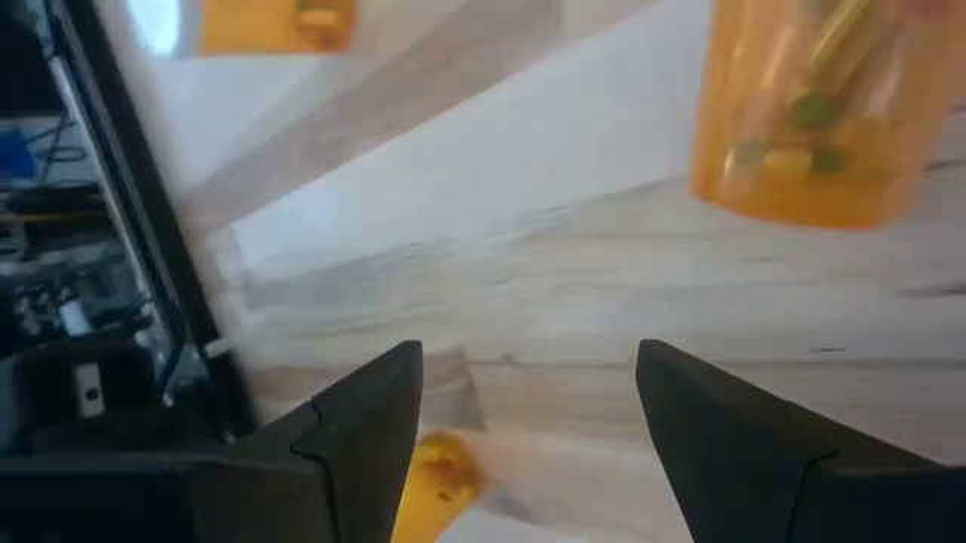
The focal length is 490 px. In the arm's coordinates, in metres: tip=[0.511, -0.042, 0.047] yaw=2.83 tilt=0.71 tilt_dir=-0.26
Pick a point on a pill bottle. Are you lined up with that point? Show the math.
Pill bottle: pixel (833, 73)
Where the gripper would land if lowered straight down: (641, 285)
Gap right in the picture ~ 0.036 m
Gap up in the picture ~ 0.060 m
Picture right, in the arm's axes = (cos(yaw), sin(yaw)) = (cos(2.83), sin(2.83)) = (-0.952, 0.307)
Picture up, in the arm's axes = (-sin(yaw), cos(yaw)) = (-0.307, -0.952)
Move = gap right * picture right + gap up * picture up = 0.036 * (-0.952, 0.307) + 0.060 * (-0.307, -0.952) = (-0.053, -0.046) m
Goal = tip + move = (0.511, -0.042) + (-0.053, -0.046) = (0.458, -0.088) m
Length of the move = sqrt((-0.053)**2 + (-0.046)**2) = 0.070 m
Lined up (within 0.02 m)? 0.070 >= 0.02, so no
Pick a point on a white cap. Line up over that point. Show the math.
White cap: pixel (175, 23)
Where the gripper would land if lowered straight down: (641, 285)
Gap right in the picture ~ -0.133 m
Gap up in the picture ~ 0.074 m
Picture right, in the arm's axes = (cos(yaw), sin(yaw)) = (cos(2.83), sin(2.83)) = (-0.952, 0.307)
Picture up, in the arm's axes = (-sin(yaw), cos(yaw)) = (-0.307, -0.952)
Move = gap right * picture right + gap up * picture up = -0.133 * (-0.952, 0.307) + 0.074 * (-0.307, -0.952) = (0.104, -0.111) m
Goal = tip + move = (0.511, -0.042) + (0.104, -0.111) = (0.615, -0.153) m
Length of the move = sqrt(0.104**2 + (-0.111)**2) = 0.152 m
Lined up before the move (within 0.02 m)? 0.152 >= 0.02, so no
